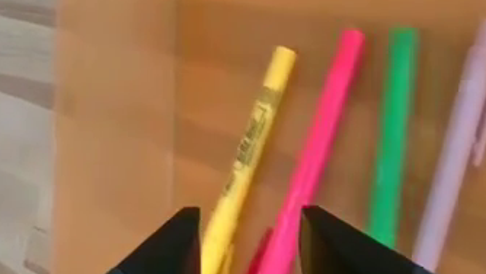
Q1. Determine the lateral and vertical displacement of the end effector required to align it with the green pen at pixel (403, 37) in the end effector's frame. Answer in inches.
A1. Right 2.5 inches, then up 1.2 inches

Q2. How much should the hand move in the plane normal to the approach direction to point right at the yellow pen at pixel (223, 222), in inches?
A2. Left 0.2 inches, then down 1.9 inches

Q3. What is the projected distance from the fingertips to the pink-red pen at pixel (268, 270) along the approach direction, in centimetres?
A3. About 6.8 centimetres

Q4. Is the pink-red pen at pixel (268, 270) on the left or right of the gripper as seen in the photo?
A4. Right

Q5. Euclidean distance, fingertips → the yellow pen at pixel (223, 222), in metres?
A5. About 0.096 metres

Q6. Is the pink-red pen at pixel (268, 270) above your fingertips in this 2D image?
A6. No

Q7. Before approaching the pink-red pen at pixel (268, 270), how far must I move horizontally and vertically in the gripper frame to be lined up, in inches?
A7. Right 0.5 inches, then down 2.4 inches

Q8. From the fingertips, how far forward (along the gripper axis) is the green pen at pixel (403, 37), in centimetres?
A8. About 9.0 centimetres

